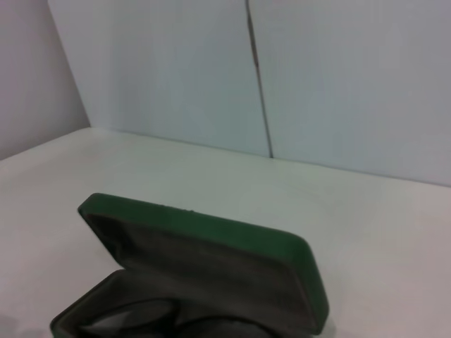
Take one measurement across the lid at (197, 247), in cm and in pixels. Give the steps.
Real size ≈ 15.6 cm
Edges: (85, 201), (327, 301)
Apparent size = √((327 − 85)² + (301 − 201)²) = 262 px
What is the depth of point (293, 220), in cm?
34.1
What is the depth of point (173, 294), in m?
0.274
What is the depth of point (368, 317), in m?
0.239
